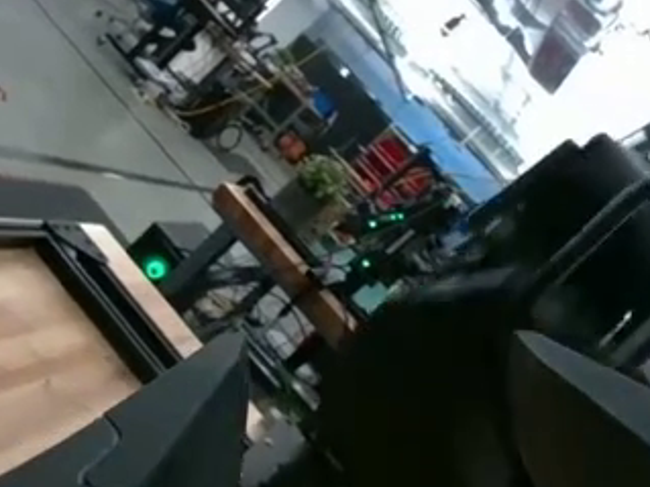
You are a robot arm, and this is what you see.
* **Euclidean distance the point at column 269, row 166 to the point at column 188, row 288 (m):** 3.57
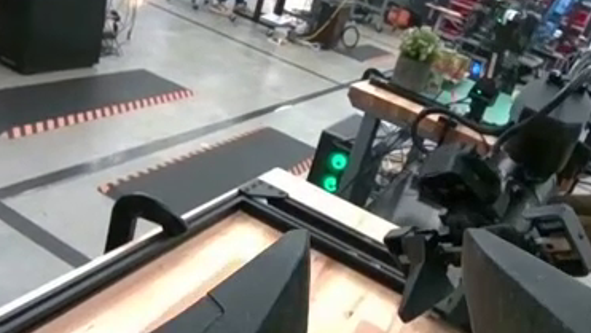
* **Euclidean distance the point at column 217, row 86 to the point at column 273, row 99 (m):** 0.44
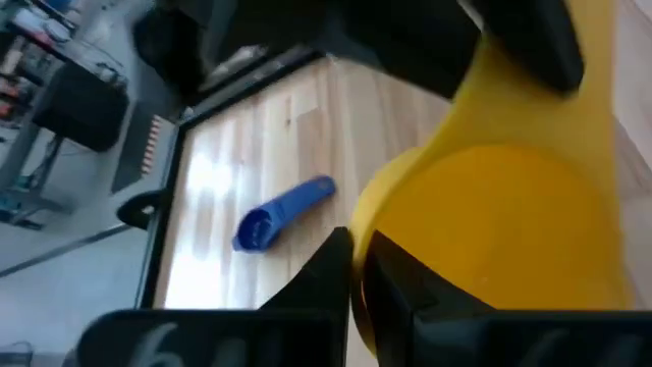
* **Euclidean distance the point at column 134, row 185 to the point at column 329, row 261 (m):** 2.87
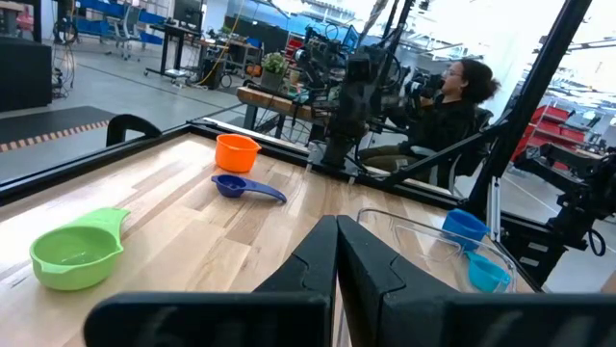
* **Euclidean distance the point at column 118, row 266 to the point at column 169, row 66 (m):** 6.02
